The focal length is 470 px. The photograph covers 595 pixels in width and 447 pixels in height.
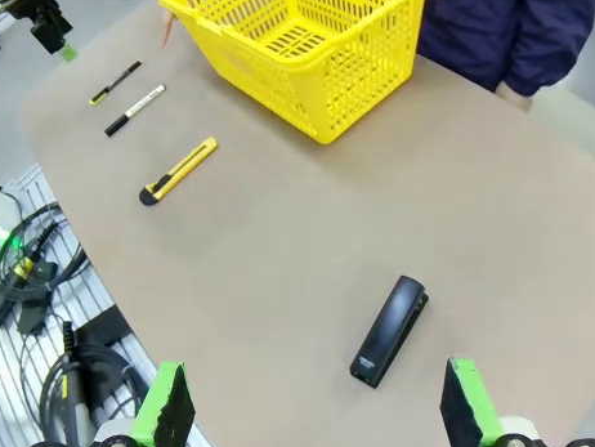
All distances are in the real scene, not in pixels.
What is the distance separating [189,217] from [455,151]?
37.6cm

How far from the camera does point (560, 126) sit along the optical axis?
1.66 meters

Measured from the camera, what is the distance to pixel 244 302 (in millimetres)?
560

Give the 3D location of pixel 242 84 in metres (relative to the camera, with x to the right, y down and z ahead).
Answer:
(-0.086, -0.217, 0.706)

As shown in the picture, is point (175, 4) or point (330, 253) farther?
point (175, 4)

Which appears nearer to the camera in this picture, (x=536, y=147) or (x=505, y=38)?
(x=536, y=147)

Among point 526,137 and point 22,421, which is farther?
point 22,421

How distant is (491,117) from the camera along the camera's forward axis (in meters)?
0.61

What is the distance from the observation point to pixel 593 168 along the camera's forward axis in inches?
21.19

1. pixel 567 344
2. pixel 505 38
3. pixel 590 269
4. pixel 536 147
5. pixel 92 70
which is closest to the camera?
pixel 567 344

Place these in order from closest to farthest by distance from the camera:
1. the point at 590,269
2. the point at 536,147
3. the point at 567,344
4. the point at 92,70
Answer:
the point at 567,344, the point at 590,269, the point at 536,147, the point at 92,70

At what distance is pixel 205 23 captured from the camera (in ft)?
1.87

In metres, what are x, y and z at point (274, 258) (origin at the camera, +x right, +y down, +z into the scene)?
(-0.028, 0.043, 0.581)

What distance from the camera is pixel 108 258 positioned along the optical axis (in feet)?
2.11

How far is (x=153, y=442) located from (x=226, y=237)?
0.52 meters

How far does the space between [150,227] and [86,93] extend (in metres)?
0.42

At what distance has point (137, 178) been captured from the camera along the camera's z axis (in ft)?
2.33

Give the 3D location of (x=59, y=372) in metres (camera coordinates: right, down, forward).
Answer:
(-0.412, 0.257, 0.709)

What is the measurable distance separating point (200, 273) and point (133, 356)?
0.24 m

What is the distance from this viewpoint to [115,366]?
2.278 feet

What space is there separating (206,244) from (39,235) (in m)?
0.51

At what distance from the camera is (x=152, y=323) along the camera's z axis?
1.879 feet

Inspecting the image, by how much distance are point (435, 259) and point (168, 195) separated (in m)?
0.39
